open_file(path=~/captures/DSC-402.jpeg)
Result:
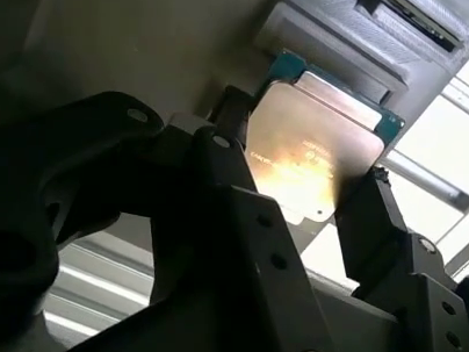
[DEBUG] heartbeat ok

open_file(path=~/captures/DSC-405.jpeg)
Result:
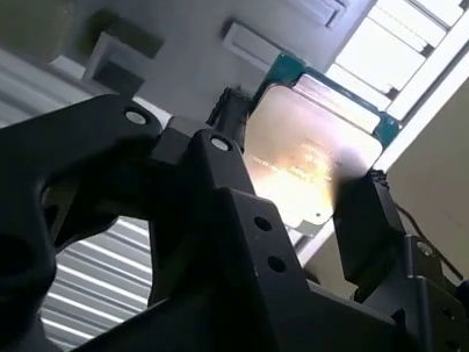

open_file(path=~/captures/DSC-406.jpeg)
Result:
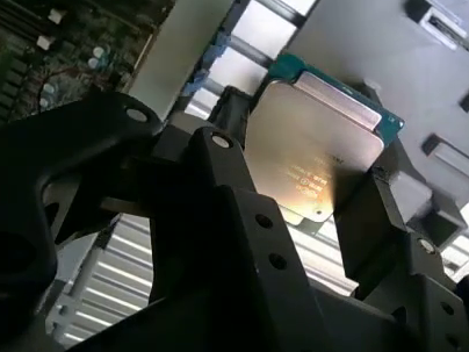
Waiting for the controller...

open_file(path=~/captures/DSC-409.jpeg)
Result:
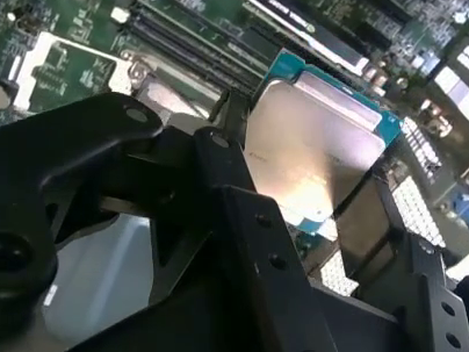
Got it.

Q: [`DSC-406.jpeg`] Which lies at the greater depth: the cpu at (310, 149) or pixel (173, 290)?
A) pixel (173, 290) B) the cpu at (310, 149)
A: B)
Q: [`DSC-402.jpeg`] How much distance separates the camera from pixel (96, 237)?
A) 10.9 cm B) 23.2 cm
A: B)
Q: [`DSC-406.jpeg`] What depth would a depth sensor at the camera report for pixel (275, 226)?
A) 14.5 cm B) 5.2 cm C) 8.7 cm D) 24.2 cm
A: C)
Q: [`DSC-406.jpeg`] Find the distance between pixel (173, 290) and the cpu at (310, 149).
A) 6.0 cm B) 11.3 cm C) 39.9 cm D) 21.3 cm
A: A)
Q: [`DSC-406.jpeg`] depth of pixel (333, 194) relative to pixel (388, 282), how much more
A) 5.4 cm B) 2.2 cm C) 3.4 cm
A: C)
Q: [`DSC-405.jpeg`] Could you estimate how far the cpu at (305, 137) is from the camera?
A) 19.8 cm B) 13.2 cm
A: B)
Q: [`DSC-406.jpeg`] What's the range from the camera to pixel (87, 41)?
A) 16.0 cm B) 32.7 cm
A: B)
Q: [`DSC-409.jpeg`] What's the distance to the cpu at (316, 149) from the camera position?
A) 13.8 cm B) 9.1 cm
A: A)
